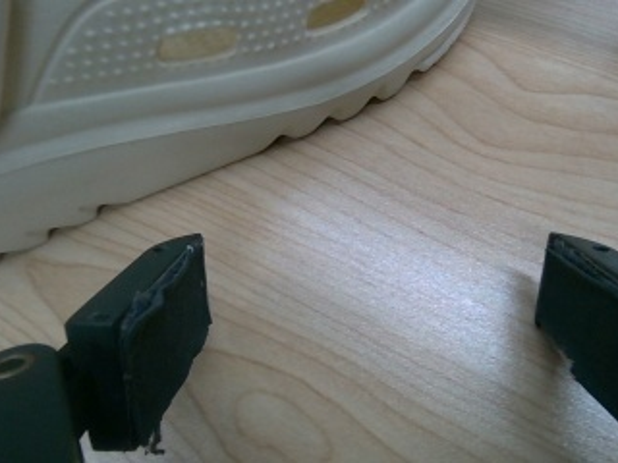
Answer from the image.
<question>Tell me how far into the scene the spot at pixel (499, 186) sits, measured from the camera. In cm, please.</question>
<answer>11.5</answer>
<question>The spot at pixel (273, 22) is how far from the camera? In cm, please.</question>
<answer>10.3</answer>
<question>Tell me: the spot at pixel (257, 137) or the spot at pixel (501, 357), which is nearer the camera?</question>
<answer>spot at pixel (501, 357)</answer>
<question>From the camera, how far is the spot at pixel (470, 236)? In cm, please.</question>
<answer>11.1</answer>
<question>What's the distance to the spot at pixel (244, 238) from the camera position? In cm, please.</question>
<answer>12.2</answer>
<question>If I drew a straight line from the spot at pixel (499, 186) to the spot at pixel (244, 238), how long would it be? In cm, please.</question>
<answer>7.4</answer>
